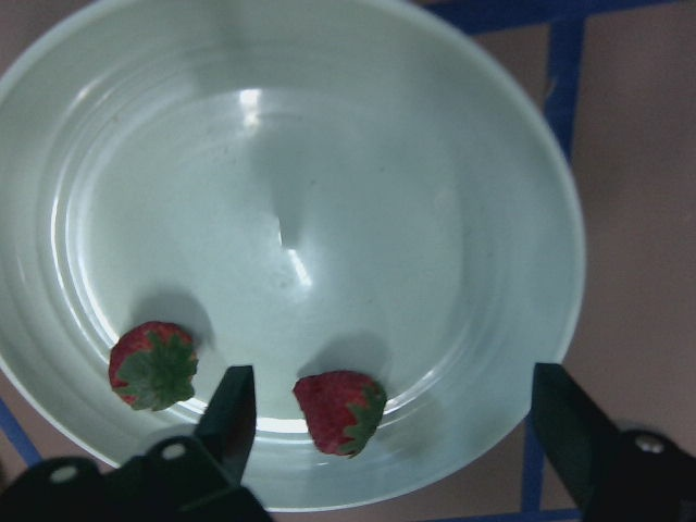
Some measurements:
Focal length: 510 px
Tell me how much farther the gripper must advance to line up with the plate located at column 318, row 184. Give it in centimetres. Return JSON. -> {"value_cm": 1.9}
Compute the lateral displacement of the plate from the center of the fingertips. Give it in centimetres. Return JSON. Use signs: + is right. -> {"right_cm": -2.4}
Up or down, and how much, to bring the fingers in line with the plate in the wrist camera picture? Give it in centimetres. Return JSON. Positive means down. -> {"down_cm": -6.0}
